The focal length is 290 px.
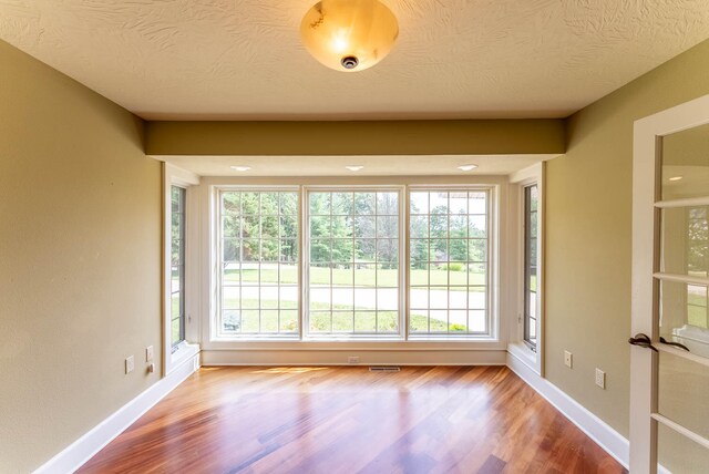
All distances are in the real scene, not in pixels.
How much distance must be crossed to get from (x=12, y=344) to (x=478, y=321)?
11.2 ft

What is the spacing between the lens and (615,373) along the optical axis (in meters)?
1.79

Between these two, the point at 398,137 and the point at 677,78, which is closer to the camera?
the point at 677,78

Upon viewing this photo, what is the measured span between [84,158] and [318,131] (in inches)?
57.1

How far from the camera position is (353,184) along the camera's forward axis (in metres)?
2.99

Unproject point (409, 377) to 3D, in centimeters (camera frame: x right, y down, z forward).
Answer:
(51, 130, 271)

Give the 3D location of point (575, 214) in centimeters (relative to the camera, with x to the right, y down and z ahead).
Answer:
(158, -16, 209)

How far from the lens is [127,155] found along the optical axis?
6.77 feet

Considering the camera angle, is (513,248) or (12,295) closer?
(12,295)

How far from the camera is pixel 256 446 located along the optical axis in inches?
71.9

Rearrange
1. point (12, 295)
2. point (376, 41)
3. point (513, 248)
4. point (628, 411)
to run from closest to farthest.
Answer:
1. point (376, 41)
2. point (12, 295)
3. point (628, 411)
4. point (513, 248)

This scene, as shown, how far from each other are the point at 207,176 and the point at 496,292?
3.17m

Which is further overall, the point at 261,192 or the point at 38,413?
the point at 261,192

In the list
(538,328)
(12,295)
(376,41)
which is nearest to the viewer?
(376,41)

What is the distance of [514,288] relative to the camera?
9.75ft

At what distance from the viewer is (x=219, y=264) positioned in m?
3.09

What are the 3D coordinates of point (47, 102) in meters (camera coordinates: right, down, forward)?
(-1.59, -0.69, 1.51)

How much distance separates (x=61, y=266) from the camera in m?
1.59

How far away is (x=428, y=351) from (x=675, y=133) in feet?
7.92

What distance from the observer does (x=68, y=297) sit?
1632 millimetres

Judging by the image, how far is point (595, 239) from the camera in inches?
75.6

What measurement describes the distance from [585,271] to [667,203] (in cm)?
82

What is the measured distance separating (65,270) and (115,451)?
3.78 feet
